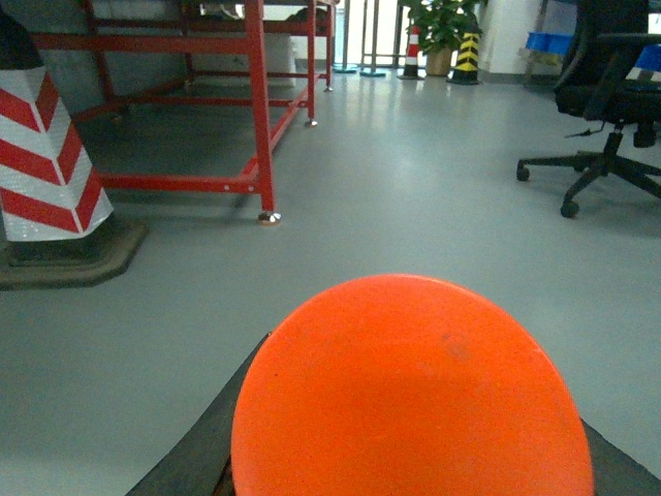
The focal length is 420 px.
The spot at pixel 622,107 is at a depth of 137 cm.
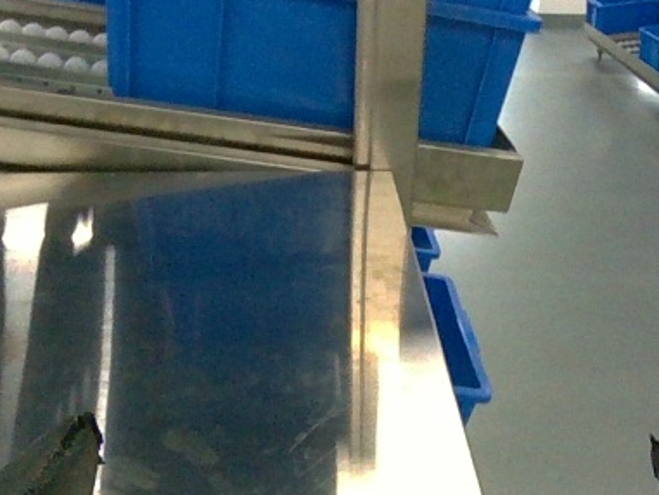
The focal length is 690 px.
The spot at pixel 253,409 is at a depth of 41 cm.
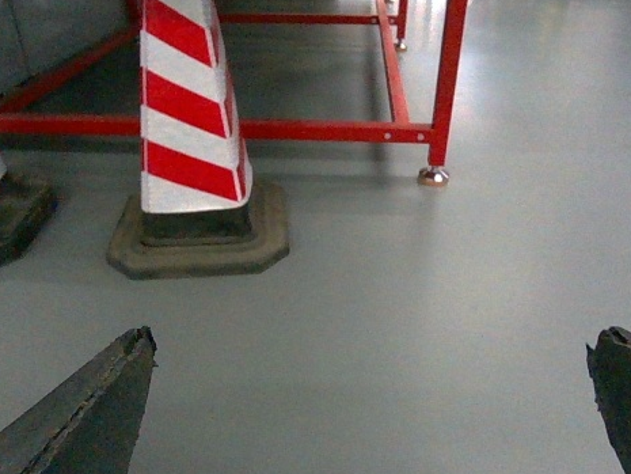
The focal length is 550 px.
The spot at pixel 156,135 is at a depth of 100 cm.
